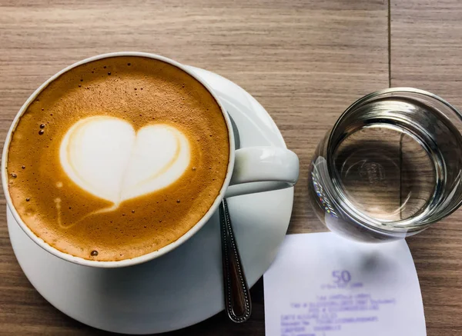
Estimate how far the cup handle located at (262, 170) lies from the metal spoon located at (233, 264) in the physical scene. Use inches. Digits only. 2.4
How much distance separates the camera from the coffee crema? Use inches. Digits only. 9.7
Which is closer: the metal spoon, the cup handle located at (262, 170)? cup handle
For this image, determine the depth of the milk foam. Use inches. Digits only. 9.7
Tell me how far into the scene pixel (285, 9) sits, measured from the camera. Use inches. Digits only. 12.7
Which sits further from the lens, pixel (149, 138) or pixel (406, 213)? pixel (406, 213)
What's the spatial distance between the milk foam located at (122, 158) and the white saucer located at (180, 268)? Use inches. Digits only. 2.6
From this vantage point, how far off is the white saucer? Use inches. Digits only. 10.9
